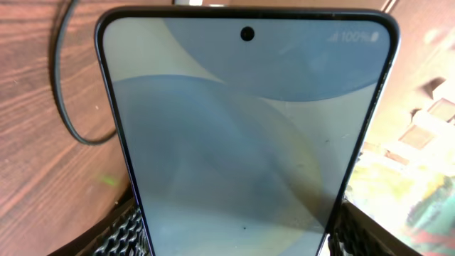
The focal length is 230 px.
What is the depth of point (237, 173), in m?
0.078
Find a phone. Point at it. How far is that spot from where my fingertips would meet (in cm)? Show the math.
Where the fingertips would meet: pixel (225, 210), depth ≈ 9.5 cm
Phone: pixel (244, 86), depth ≈ 6.4 cm
Ahead = object depth - fingertip depth = 6.4 - 9.5 = -3.1 cm
Right of the fingertips ≈ 0.5 cm
Down from the fingertips ≈ -4.5 cm
Distance = √(ahead² + right² + down²) = √((-3.1)² + 0.5² + (-4.5)²) = 5.5 cm
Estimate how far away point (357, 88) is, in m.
0.063
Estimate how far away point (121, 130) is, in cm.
7.0
